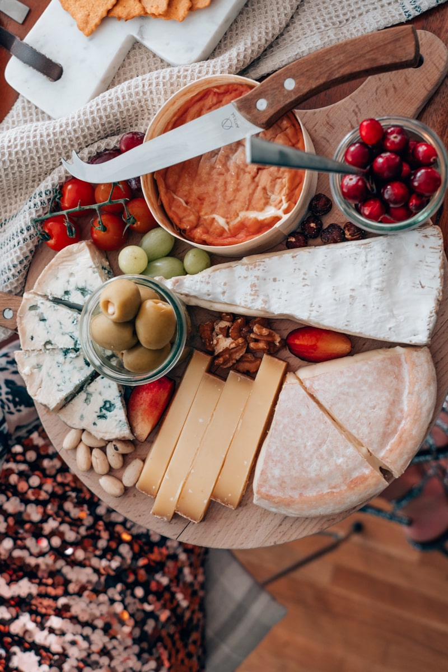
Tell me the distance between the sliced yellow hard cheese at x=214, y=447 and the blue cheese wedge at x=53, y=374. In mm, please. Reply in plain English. 125 millimeters or so.
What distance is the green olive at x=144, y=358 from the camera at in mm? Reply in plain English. 549 millimeters or so.
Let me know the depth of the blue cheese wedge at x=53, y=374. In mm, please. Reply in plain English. Somewhere near 605 millimeters.
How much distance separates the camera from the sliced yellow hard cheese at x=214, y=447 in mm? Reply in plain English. The depth is 592 millimeters.
